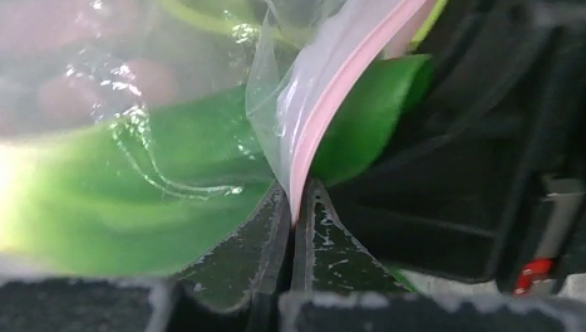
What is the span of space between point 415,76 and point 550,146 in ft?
0.134

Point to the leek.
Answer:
(108, 184)

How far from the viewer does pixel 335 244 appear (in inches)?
3.77

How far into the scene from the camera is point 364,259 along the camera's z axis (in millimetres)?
89

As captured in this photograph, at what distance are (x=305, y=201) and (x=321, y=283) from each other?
42 mm

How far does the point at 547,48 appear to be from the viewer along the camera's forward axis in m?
0.120

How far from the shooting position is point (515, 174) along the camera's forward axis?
0.148 m

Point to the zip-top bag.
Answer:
[20, 71]

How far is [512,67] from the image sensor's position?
124 millimetres

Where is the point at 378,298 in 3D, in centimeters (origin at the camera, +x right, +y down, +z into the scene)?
(0.5, 0.8, 3.4)

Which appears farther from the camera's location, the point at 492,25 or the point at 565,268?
the point at 565,268

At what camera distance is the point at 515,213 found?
157mm

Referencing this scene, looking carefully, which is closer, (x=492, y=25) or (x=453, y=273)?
(x=492, y=25)

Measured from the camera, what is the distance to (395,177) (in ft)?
0.540

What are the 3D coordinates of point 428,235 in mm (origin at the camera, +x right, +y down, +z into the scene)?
(44, 22, 176)

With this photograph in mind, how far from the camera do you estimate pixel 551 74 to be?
0.123 metres

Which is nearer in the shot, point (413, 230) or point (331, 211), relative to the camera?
point (331, 211)

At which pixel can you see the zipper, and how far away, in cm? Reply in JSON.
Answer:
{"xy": [359, 39], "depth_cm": 13.8}

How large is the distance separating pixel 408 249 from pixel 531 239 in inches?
1.58
